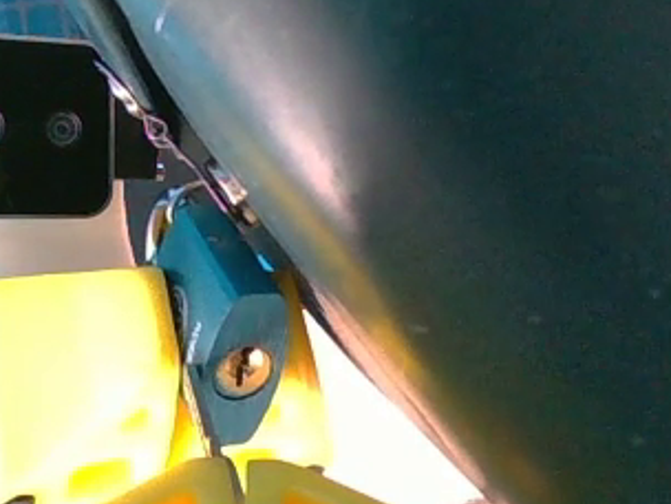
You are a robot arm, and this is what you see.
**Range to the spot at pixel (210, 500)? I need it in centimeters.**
8.1 centimeters from the camera.

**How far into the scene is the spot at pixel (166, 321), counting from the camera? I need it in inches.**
Somewhere near 4.8 inches.

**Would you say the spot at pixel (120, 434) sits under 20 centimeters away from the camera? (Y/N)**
Y.

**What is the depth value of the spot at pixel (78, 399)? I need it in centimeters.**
Somewhere near 11.9 centimeters.

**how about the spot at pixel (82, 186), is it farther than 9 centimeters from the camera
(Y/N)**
Y.

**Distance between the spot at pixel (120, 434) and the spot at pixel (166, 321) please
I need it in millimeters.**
17 millimeters

